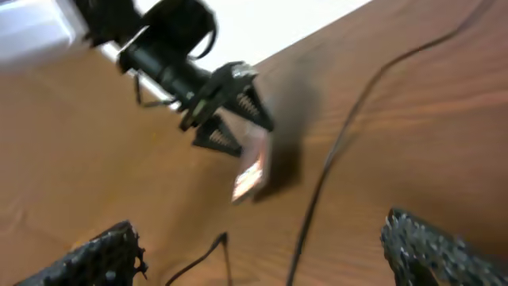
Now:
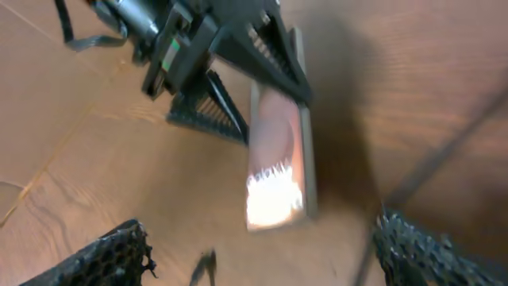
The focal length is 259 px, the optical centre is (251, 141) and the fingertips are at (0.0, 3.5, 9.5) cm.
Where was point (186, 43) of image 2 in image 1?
[207, 103]
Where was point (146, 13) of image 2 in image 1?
[187, 89]
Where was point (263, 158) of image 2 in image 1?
[246, 164]
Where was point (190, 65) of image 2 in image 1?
[209, 114]
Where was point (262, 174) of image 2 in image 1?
[244, 173]
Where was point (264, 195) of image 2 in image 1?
[243, 181]
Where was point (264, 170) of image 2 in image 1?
[245, 170]
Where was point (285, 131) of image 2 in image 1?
[258, 146]
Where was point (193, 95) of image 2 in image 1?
[209, 129]
